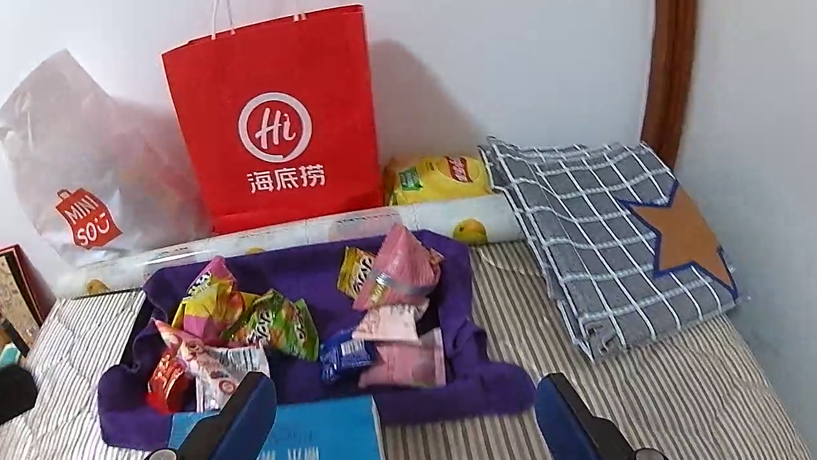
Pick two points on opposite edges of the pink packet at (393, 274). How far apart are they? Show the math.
Physical span: about 5.6 cm
Opposite edges: (373, 264), (431, 292)
Span in the image = sqrt((431 - 373)^2 + (292 - 264)^2) = 64 px
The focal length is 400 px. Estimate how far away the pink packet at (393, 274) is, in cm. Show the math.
Depth = focal length * physical span / span in the image = 400 * 5.6 / 64 = 35.0 cm
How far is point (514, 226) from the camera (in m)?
0.460
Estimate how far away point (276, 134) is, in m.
0.410
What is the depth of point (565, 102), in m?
0.546
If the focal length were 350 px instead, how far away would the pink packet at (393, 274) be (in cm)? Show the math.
Depth = focal length * physical span / span in the image = 350 * 5.6 / 64 = 30.6 cm
